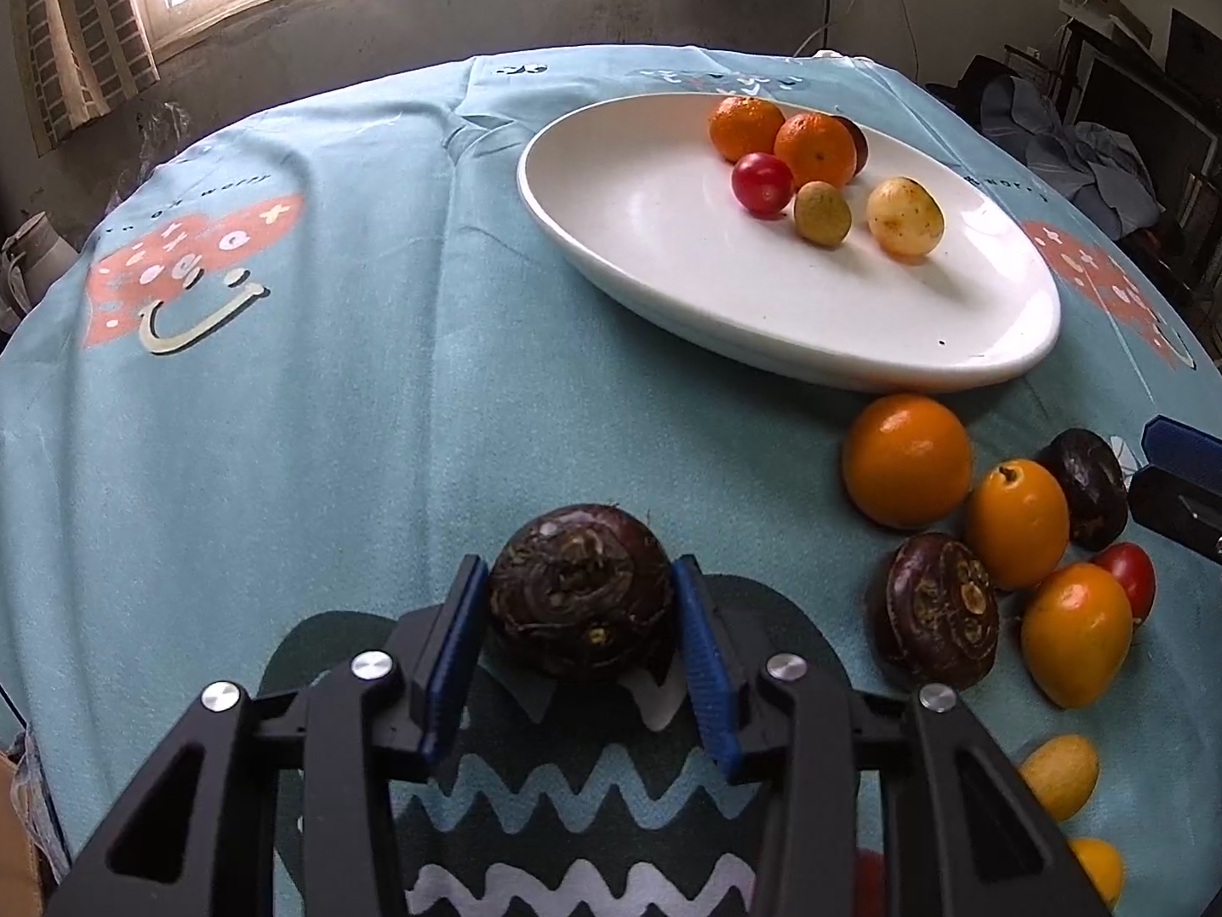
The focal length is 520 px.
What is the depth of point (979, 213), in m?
0.21
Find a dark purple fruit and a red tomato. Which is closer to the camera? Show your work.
Dark purple fruit: at (579, 587), depth ≈ 10.5 cm
Red tomato: at (763, 183), depth ≈ 20.7 cm
Depths: 10.5 < 20.7
Closer to the camera: dark purple fruit
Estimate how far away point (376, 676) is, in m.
0.07
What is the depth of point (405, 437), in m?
0.15
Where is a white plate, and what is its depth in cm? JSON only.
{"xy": [626, 180], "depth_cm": 23.7}
